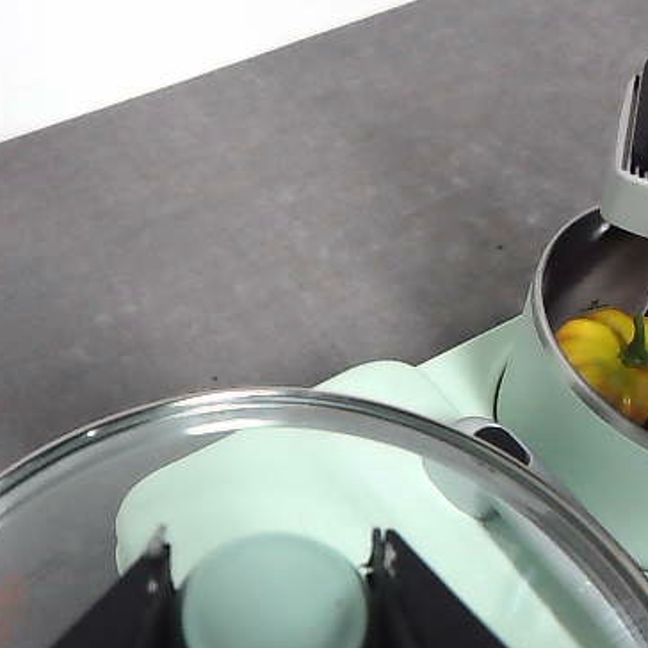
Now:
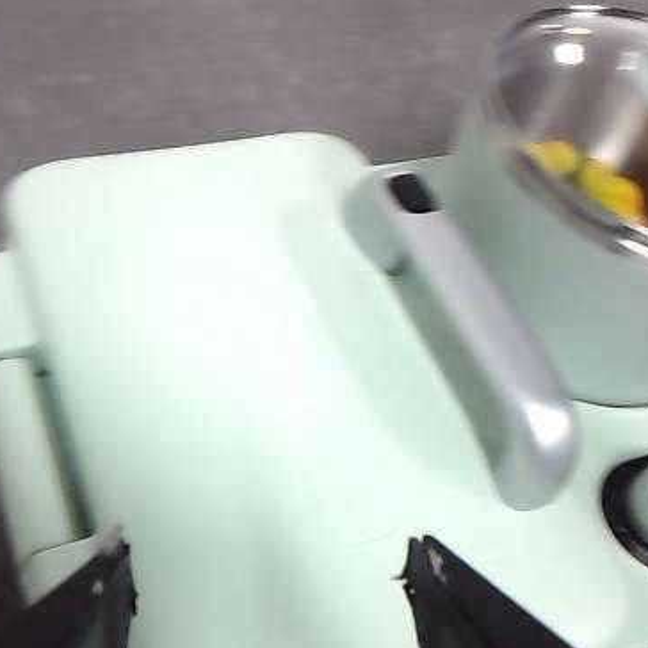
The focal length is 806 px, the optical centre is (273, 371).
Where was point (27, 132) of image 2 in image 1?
[94, 382]
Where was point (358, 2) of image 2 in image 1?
[364, 148]
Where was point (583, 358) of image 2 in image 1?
out of view
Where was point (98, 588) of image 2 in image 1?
on the gripper
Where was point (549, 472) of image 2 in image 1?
out of view
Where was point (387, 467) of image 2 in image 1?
out of view
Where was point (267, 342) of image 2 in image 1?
hidden
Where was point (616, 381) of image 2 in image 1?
out of view
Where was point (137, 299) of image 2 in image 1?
hidden
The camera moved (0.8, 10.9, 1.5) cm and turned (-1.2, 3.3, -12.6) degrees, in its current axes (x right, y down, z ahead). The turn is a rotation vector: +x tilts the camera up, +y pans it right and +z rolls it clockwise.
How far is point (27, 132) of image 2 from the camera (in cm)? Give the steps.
Same point in image 1: (94, 382)
Lens distortion: small
With the camera's turn undone = (94, 382) rotated by (1.2, -3.3, 12.6) degrees = (49, 320)
Parallax in y = 320 - 132 = 188 px
Pixels from centre = 320 - 371 = -51 px
Depth = (focal length * move down - pixels from centre * move ahead) / parallax = (806 * 10.9 - (-51) * 1.5) / 188 = (8785.4 - (-76.5)) / 188 = 8861.9 / 188 = 47.1 cm
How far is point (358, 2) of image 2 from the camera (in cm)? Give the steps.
Same point in image 1: (364, 148)
Lens distortion: small
With the camera's turn undone = (364, 148) rotated by (1.2, -3.3, 12.6) degrees = (366, 152)
Parallax in y = 152 - 2 = 150 px
Pixels from centre = 152 - 371 = -219 px
Depth = (focal length * move down - pixels from centre * move ahead) / parallax = (806 * 10.9 - (-219) * 1.5) / 150 = (8785.4 - (-328.5)) / 150 = 9113.9 / 150 = 60.8 cm
